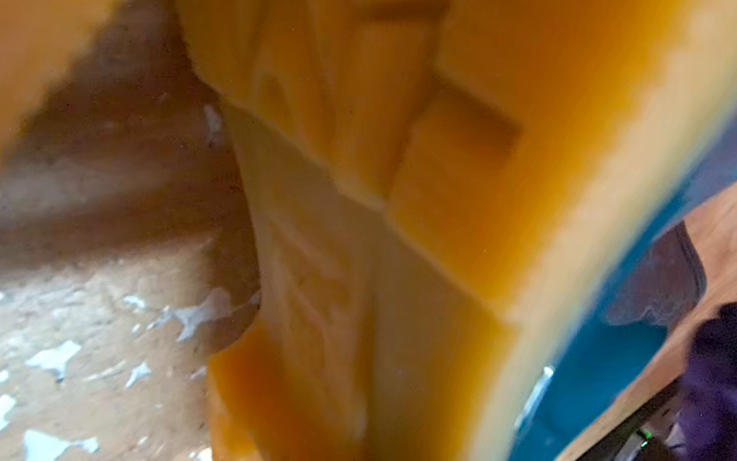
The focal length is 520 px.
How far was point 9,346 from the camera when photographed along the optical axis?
10.7cm

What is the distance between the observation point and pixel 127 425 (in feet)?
0.432

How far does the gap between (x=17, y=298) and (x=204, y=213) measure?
3.9 centimetres

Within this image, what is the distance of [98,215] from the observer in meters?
0.107

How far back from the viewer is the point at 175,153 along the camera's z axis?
0.364 ft

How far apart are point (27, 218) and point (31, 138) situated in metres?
0.015

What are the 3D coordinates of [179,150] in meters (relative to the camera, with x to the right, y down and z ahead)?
(-0.040, -0.016, 0.111)

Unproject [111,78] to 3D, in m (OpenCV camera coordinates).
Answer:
(-0.048, -0.027, 0.098)

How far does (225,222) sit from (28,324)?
0.044 meters

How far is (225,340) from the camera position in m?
0.139

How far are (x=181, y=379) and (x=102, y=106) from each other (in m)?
0.069

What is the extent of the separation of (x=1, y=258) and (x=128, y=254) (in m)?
0.023

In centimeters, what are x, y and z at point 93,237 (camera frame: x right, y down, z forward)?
(-5.7, 0.1, 10.8)

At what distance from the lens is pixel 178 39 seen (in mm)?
102

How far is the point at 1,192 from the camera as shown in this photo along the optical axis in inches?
3.74

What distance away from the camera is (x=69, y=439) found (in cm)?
12.4

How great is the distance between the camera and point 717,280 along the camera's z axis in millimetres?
412
